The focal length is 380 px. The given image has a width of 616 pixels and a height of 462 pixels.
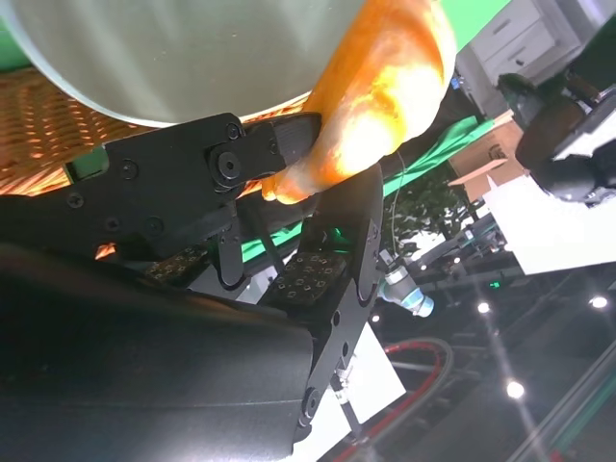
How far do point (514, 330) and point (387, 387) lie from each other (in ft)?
9.97

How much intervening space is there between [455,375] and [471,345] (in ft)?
1.63

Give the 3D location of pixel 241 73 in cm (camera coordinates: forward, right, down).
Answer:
(21.4, -4.1, -9.0)

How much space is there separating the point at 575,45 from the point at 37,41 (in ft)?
6.97

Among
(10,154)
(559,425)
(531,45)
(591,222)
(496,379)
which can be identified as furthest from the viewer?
(496,379)

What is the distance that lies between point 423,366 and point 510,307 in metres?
1.33

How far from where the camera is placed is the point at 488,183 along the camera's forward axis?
243.4 cm

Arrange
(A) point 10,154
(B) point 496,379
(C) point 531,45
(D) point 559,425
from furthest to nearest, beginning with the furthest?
(B) point 496,379 > (D) point 559,425 > (C) point 531,45 > (A) point 10,154

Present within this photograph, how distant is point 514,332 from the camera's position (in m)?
4.34

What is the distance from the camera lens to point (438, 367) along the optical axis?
4.58 m

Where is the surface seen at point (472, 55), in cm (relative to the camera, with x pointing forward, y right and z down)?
(195.3, 83.6, -92.1)

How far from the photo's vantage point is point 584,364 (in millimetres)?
3395

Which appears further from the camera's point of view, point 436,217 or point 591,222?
point 436,217

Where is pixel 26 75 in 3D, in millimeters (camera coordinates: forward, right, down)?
(216, -167, -90)

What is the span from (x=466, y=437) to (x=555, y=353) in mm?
1246

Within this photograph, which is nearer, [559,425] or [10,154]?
[10,154]

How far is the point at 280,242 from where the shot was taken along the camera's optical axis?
0.98m

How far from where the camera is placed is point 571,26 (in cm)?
162.6

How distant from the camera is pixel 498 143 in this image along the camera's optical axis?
215.3 cm

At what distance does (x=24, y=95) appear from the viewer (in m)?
0.21

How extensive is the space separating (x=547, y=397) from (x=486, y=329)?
134.8cm

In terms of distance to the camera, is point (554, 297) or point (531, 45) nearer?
point (531, 45)

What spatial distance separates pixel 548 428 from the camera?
9.676ft
